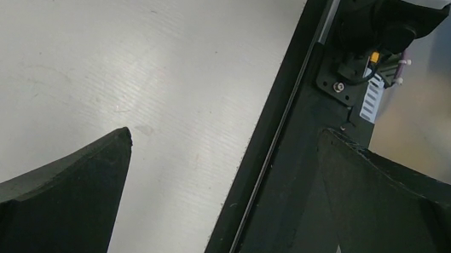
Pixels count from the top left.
In the approach direction, what's the distance between the fingertips and the black strip near (222, 240)? -> 3.0 centimetres.
Which way, and how far, should the hand shift sideways to be centered on the black strip near (222, 240)? -> From here, 0.4 centimetres to the left.
